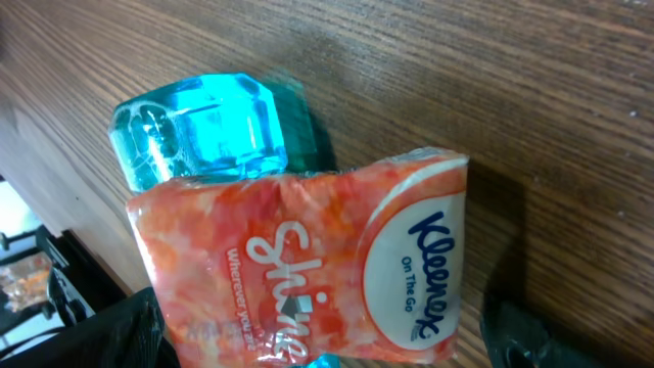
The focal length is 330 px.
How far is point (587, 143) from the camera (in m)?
0.070
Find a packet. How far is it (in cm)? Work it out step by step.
Position in the image: (305, 266)
Edge pixels: (144, 261), (462, 254)
Size in pixels = √((462 - 144)² + (261 - 254)²) = 318 px
Physical size ≈ 6.9 cm
Distance = focal length × physical size / size in pixels = 330 × 6.9 / 318 = 7.2 cm
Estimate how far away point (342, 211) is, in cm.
6.6
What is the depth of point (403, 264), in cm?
6.8
